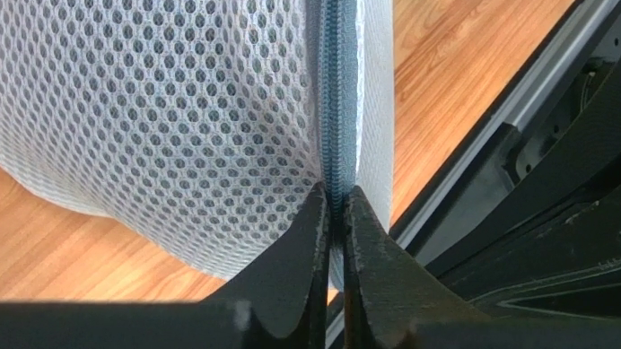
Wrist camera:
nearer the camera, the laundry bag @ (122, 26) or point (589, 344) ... point (589, 344)
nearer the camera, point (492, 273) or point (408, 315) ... point (408, 315)
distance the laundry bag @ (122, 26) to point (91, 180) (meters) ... 0.052
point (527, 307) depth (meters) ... 0.156
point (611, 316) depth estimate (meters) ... 0.155
